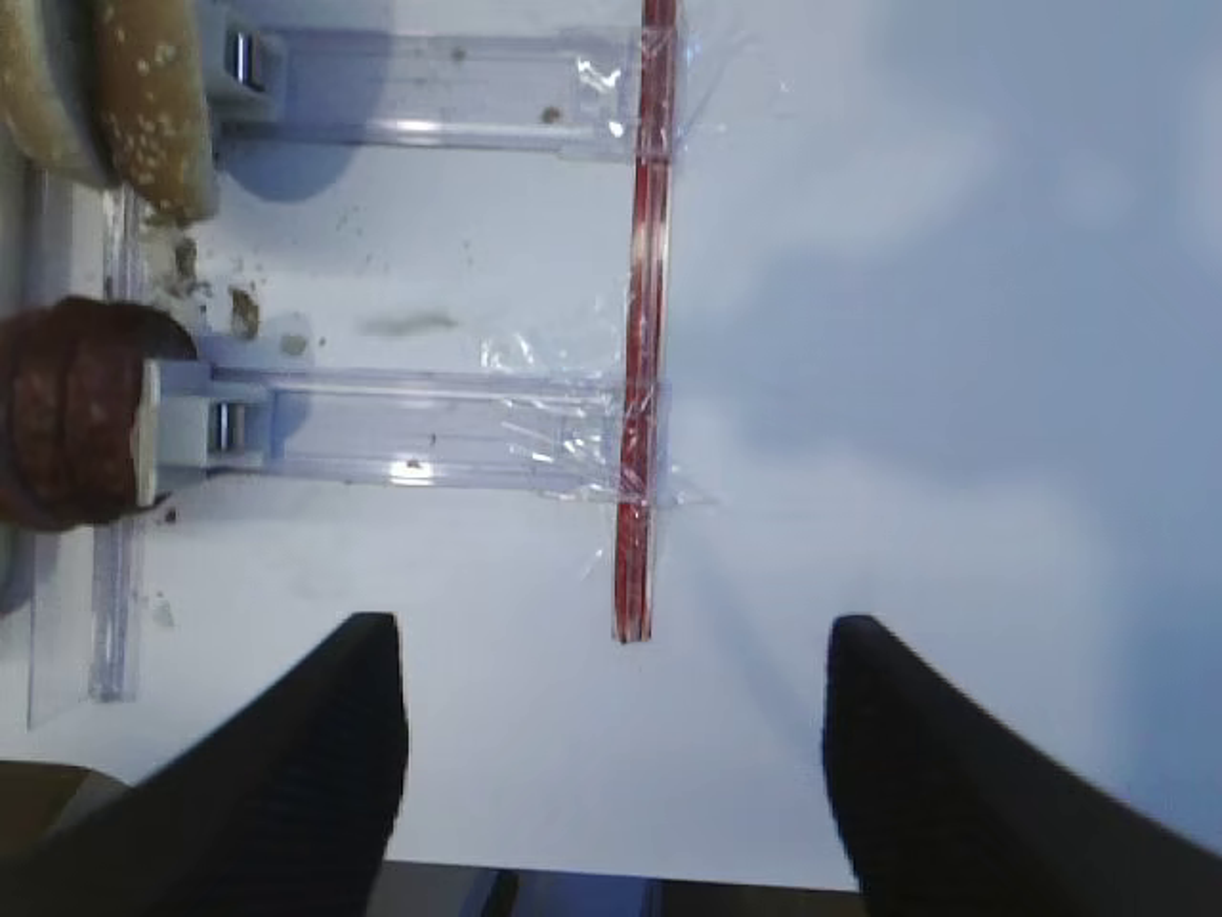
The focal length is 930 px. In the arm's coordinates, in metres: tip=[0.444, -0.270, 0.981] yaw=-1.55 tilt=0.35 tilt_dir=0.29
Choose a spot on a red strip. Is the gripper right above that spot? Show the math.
Red strip: at (652, 211)
Spot straight below the gripper: (664, 511)
Error right in the picture ≈ -0.005 m
Error up in the picture ≈ 0.094 m
Picture right, in the arm's axes = (cos(yaw), sin(yaw)) = (cos(-1.55), sin(-1.55)) = (0.021, -1.000)
Picture up, in the arm's axes = (-sin(yaw), cos(yaw)) = (1.000, 0.021)
Move = error right * picture right + error up * picture up = -0.005 * (0.021, -1.000) + 0.094 * (1.000, 0.021) = (0.094, 0.007) m
Goal = tip + move = (0.444, -0.270) + (0.094, 0.007) = (0.538, -0.263) m
Length of the move = sqrt(0.094^2 + 0.007^2) = 0.094 m
Lined up (within 0.02 m)? 0.094 >= 0.02, so no
